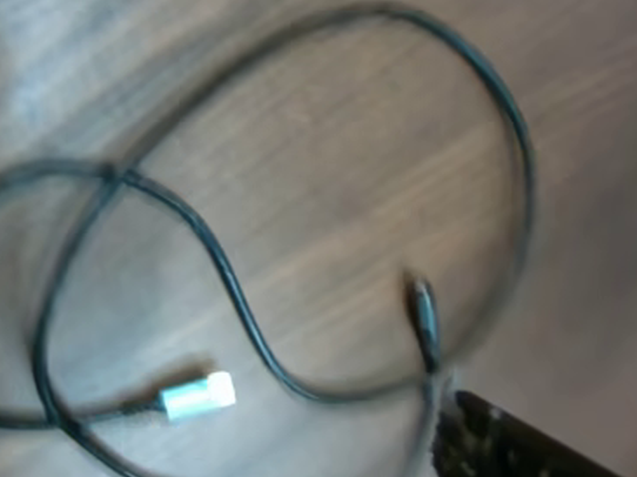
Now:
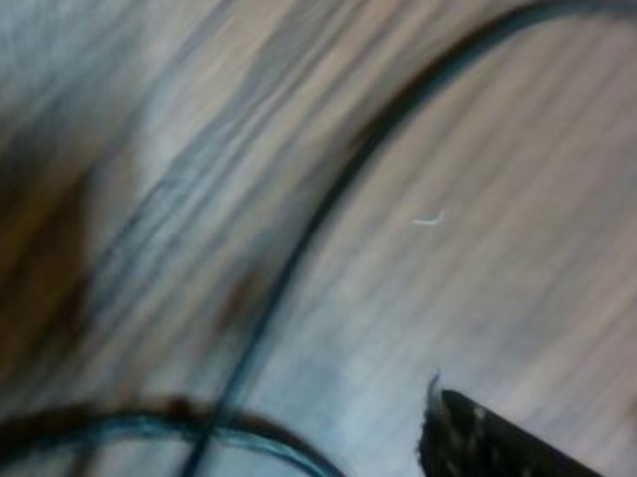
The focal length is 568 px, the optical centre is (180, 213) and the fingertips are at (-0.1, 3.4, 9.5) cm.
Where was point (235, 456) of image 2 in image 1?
[133, 211]
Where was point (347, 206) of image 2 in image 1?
[237, 85]
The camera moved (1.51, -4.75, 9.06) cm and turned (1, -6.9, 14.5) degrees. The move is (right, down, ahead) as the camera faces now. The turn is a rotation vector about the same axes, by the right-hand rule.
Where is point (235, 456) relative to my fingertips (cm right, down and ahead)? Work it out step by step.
In image 1: (133, 211)
Lens distortion: small
With the camera's turn undone = (133, 211) rotated by (-1, 6.9, -14.5) degrees = (203, 224)
Shift in y = 224 - 456 = -232 px
Pixels from centre = 224 - 213 = 11 px
Depth = (focal length * move down - pixels from centre * move ahead) / shift = (568 * (-4.75) - 11 * 9.06) / (-232) = (-2698 - 99.66) / (-232) = -2797.66 / (-232) = 12.1 cm
Right of the camera = (x - centre x) * depth / focal length = (235 - 180) * 12.1 / 568 = 1.2 cm
Down from the camera = (y - centre y) * depth / focal length = (456 - 213) * 12.1 / 568 = 5.2 cm
From the fingertips = (right, down, depth) - fingertips = (1.2, 5.2, 12.1) - (-0.1, 3.4, 9.5) = (1.3, 1.8, 2.6) cm
Would the fingertips close on that exact spot? no
